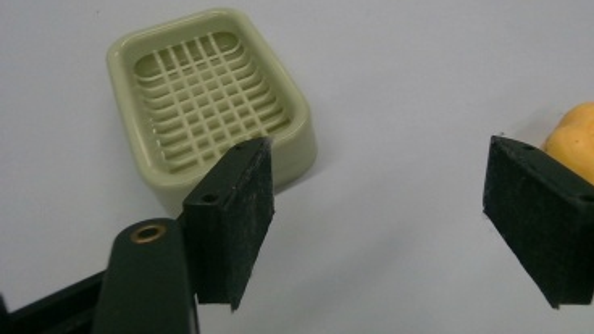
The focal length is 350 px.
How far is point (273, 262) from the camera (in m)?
0.164
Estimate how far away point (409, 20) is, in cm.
27.4
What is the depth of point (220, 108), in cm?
20.1
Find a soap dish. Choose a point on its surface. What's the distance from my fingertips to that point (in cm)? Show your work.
Where the fingertips would meet: at (372, 163), depth: about 11.4 cm
Soap dish: at (207, 94), depth: about 20.2 cm
Forward = object depth - fingertip depth = 20.2 - 11.4 = 8.8 cm
Right of the fingertips: about -8.8 cm
Down from the fingertips: about -3.4 cm
Straight-line distance = sqrt(forward^2 + right^2 + down^2) = sqrt(8.8^2 + (-8.8)^2 + (-3.4)^2) = 12.9 cm
